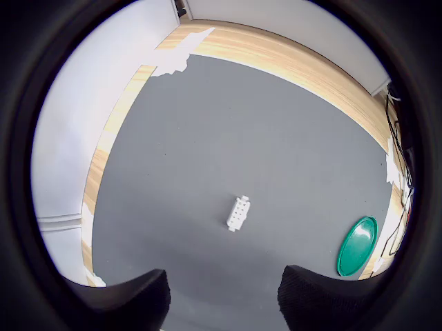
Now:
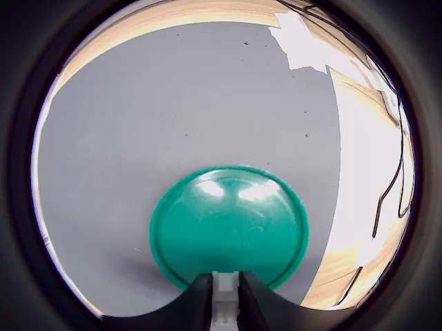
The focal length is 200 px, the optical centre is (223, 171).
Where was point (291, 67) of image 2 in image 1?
[386, 181]
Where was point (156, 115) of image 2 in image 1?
[360, 188]
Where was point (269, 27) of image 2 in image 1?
[386, 155]
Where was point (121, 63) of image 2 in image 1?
[345, 137]
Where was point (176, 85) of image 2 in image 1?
[366, 177]
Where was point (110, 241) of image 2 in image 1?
[313, 250]
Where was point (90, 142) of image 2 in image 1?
[327, 183]
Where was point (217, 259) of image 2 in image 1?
[354, 253]
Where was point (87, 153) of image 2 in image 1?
[323, 189]
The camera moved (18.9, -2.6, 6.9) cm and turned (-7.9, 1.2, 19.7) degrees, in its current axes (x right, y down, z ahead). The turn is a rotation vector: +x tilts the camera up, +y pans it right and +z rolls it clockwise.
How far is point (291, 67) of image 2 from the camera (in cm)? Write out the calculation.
Match in image 1: (386, 181)
Lens distortion: too large to triangulate
Estimated depth ≈ 9.4 cm
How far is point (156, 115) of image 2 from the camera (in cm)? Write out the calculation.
Match in image 1: (360, 188)
Lens distortion: too large to triangulate
Estimated depth ≈ 9.8 cm
